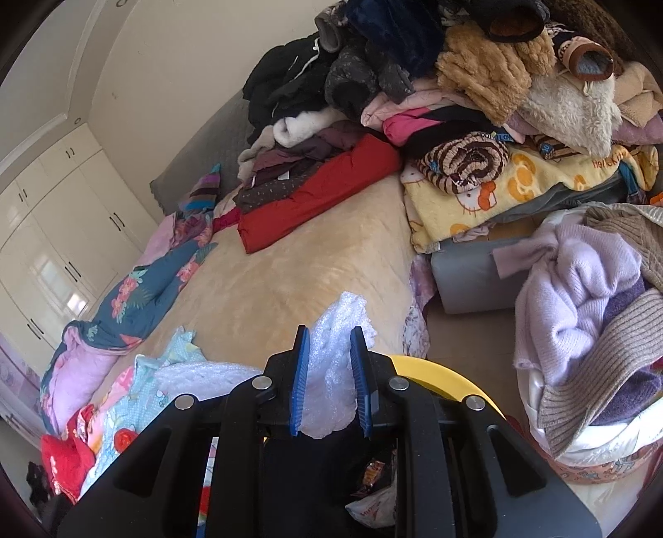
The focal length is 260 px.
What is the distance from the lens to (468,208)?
1.645 ft

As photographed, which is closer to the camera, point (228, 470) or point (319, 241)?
point (228, 470)

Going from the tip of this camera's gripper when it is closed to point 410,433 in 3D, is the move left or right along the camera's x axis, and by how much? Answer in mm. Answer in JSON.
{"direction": "right", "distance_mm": 21}

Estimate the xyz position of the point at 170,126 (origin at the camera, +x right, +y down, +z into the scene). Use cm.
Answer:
(-131.2, -120.1, 153.6)

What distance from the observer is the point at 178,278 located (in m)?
0.928

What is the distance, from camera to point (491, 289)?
1.814 feet

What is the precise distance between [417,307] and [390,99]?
50.3 centimetres

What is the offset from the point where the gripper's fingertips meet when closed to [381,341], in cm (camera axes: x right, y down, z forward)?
(9.3, 9.1, 31.9)

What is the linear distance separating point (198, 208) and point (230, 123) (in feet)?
1.846

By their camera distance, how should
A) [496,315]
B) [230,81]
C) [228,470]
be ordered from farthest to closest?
[230,81] → [496,315] → [228,470]

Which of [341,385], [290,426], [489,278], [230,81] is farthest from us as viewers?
[230,81]

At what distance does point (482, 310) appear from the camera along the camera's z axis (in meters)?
0.616

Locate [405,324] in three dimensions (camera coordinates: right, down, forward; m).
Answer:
(0.172, 0.121, 0.560)

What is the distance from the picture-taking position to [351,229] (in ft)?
1.713

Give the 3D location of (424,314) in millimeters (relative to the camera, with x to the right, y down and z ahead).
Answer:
(290, 130, 734)

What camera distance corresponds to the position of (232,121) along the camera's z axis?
1.211m

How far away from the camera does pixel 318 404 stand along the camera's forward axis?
11.1 cm

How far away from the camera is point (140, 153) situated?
1.828 metres

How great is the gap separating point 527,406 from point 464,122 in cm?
53.7

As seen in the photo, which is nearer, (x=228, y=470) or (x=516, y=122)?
(x=228, y=470)

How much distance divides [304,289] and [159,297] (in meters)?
0.779

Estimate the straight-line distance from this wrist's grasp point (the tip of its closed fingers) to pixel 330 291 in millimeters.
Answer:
295

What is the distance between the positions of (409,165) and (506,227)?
1.021 ft

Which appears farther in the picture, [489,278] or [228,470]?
[489,278]

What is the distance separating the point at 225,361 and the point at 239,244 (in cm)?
56.2

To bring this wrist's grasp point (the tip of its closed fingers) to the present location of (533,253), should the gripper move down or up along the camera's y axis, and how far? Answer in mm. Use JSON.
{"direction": "up", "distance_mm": 74}

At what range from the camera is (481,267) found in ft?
1.742
